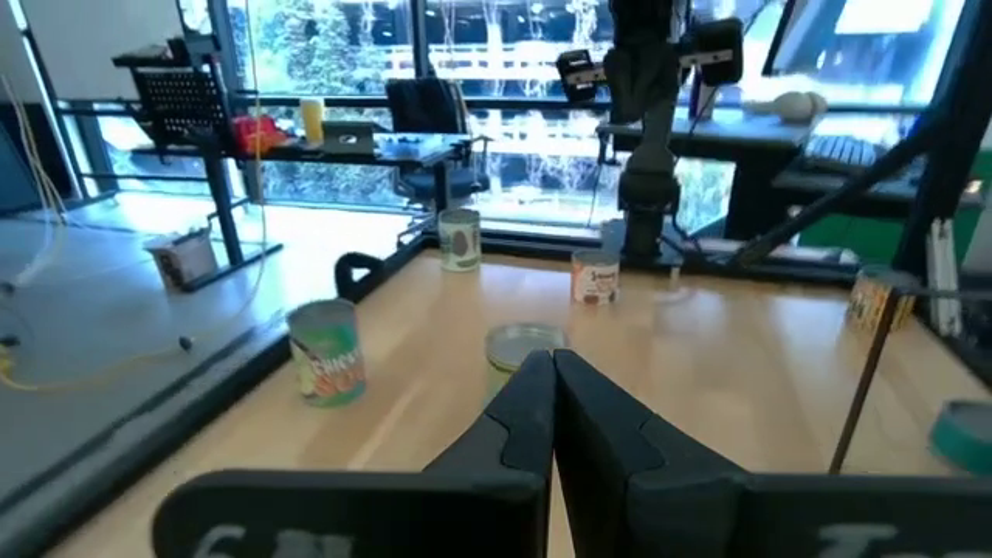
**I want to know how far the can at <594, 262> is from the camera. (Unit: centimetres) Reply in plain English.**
The can at <594, 262> has a depth from the camera of 65.9 cm.

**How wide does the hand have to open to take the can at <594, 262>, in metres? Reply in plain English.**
The can at <594, 262> measures 0.061 m across.

